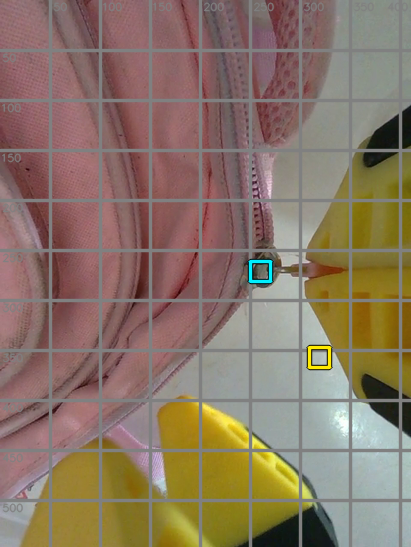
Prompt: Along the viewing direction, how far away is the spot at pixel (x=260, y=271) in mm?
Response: About 124 mm

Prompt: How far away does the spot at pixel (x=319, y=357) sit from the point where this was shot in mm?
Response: About 200 mm

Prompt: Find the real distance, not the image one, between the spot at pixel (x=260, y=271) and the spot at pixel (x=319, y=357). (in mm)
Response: About 103 mm

